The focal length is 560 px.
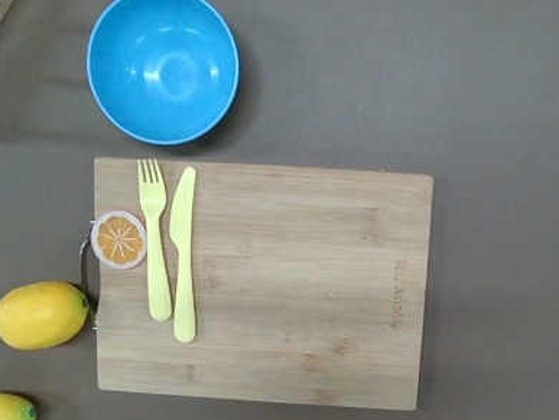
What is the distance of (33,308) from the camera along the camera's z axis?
0.548 metres

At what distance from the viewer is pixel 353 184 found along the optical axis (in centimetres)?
53.5

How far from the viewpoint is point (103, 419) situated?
0.600m

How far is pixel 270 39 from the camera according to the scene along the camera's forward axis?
55.4cm

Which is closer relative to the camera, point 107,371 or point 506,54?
point 506,54

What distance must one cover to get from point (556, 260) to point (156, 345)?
410 millimetres

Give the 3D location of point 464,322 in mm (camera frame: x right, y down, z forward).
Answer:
(185, 113, 538)

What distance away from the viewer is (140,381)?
22.84 inches

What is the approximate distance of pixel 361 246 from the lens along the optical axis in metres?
0.536

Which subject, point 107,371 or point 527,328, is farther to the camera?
point 107,371

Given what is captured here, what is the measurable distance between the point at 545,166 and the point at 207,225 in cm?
33.3

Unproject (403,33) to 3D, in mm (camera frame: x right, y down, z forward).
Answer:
(118, -166, 535)

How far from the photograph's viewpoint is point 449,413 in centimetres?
54.4

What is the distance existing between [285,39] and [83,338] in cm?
36.5

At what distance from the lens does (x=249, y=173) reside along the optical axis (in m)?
0.550

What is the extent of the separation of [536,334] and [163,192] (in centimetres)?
39.5

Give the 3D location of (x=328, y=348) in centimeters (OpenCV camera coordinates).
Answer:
(4.9, 13.9, 54.8)

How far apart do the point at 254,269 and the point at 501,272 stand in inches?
9.63

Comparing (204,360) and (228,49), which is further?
(204,360)

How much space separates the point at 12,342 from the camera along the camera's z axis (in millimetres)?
557

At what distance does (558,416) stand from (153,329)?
0.423 m
